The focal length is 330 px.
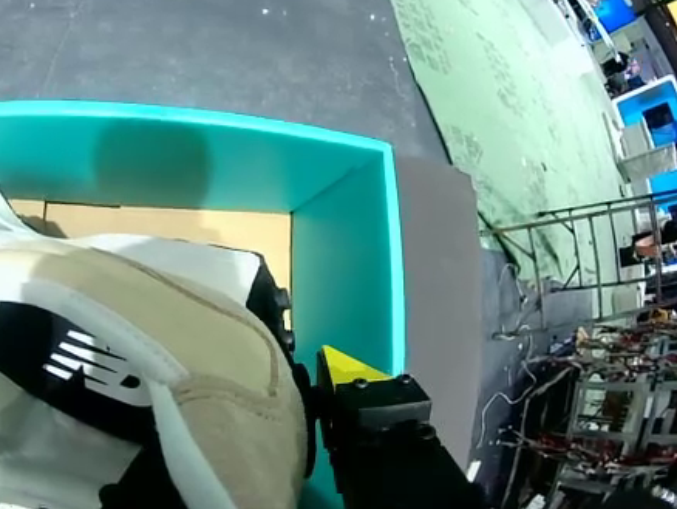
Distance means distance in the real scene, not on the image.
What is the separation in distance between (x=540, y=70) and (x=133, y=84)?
147.27 inches

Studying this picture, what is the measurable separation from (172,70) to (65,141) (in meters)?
1.141

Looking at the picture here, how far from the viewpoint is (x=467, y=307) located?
40.0cm

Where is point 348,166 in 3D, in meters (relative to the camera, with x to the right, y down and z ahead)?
(0.006, -0.051, 0.186)

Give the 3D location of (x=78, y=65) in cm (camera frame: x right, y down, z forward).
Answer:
(-92.9, -68.6, 76.2)

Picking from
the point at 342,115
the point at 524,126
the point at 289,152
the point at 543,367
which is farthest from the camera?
the point at 524,126

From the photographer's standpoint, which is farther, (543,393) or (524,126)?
(524,126)

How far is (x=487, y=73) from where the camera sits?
6.489ft

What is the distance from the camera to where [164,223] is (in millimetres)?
227

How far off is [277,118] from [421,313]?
3.344 feet

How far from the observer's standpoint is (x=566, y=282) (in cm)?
198.9

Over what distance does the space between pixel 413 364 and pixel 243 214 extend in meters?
0.239

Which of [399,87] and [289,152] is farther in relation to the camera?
[399,87]

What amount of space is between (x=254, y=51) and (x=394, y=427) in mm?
1398

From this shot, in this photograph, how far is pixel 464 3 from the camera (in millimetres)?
2101

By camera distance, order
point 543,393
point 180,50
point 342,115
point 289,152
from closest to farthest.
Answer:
point 289,152, point 180,50, point 342,115, point 543,393

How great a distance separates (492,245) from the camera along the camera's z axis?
5.536ft

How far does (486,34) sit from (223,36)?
229.0 cm

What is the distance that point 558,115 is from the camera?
8.736ft

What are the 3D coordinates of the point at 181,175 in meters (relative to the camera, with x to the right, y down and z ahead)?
(-0.092, -0.046, 0.174)

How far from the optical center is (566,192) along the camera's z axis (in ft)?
7.827

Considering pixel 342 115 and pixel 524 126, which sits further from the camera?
pixel 524 126

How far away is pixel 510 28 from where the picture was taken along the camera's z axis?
253.1 cm
